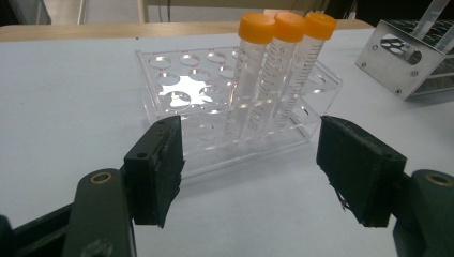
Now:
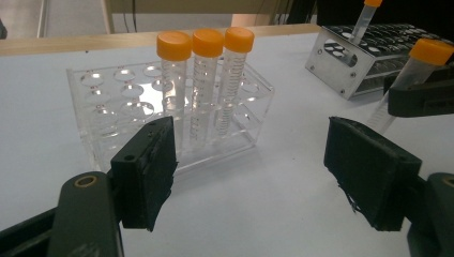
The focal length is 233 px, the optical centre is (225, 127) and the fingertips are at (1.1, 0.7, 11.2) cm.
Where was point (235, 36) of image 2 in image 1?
[316, 21]
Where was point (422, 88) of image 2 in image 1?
out of view
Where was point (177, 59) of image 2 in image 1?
[260, 42]
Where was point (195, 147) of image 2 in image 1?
[252, 138]
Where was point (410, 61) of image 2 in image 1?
out of view
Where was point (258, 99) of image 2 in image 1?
[324, 91]
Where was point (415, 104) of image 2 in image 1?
out of view
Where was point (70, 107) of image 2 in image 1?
[129, 90]
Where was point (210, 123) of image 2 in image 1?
[271, 114]
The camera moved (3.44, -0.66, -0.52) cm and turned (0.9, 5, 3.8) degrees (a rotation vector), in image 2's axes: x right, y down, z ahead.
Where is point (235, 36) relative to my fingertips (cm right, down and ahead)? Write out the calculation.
Same point in image 1: (316, 21)
Lens distortion: small
Corrected for the turn = (316, 21) rotated by (-0.9, -5, -3.8) degrees = (286, 23)
Disparity in x = 286 - 235 = 51 px
Pixels from centre = 286 - 225 = 61 px
Depth = (focal length * move right - pixels from centre * move ahead) / disparity = (233 * 3.44 - 61 * (-0.52)) / 51 = (801.52 - (-31.72)) / 51 = 833.24 / 51 = 16.3 cm
Right of the camera = (x - centre x) * depth / focal length = (235 - 225) * 16.3 / 233 = 0.7 cm
Down from the camera = (y - centre y) * depth / focal length = (36 - 127) * 16.3 / 233 = -6.4 cm
From the fingertips = (right, down, depth) - fingertips = (0.7, -6.4, 16.3) - (1.1, 0.7, 11.2) = (-0.4, -7.1, 5.1) cm
Would the fingertips close on that exact spot? no
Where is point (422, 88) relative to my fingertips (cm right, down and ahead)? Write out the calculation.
Same point in image 1: out of view, so can't triangulate
Depth: about 15.1 cm
Right of the camera: about 12.9 cm
Down from the camera: about -2.6 cm
From the fingertips = (right, down, depth) - fingertips = (12.9, -2.6, 15.1) - (1.1, 0.7, 11.2) = (11.8, -3.3, 3.9) cm
Would the fingertips close on that exact spot? no
